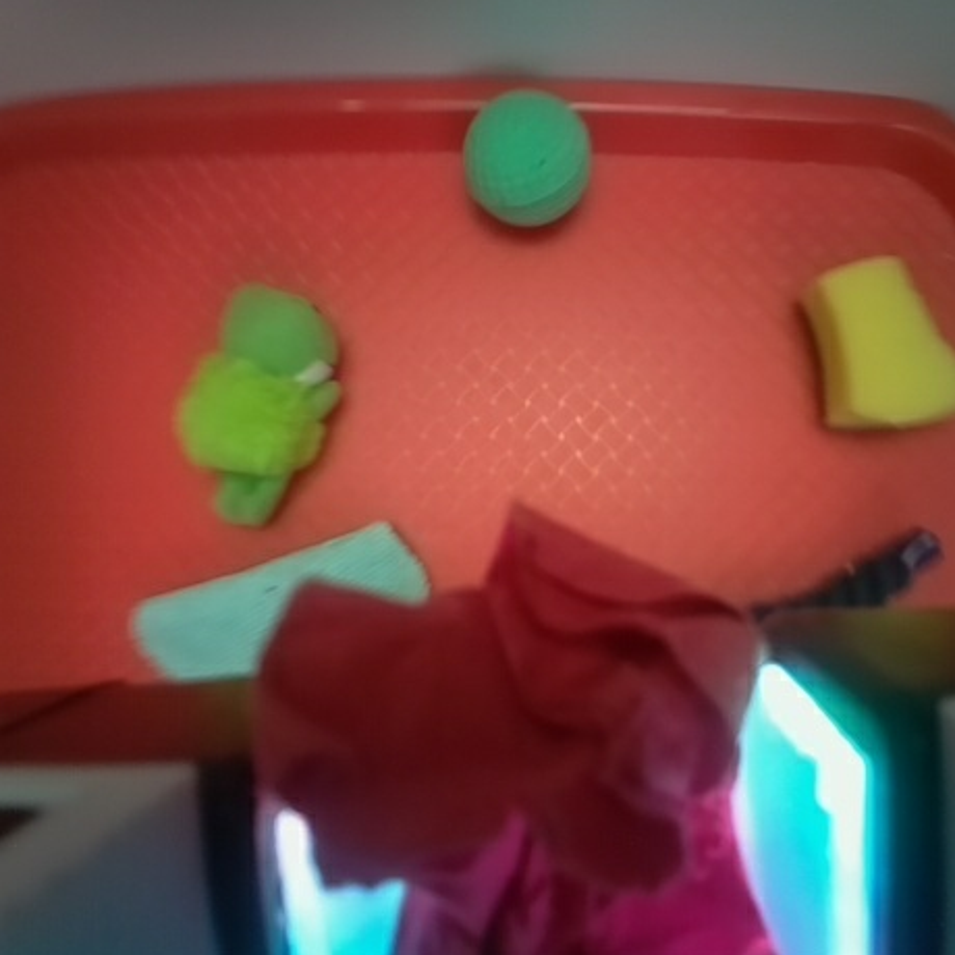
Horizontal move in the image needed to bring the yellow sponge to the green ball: left.
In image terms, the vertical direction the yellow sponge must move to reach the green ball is up.
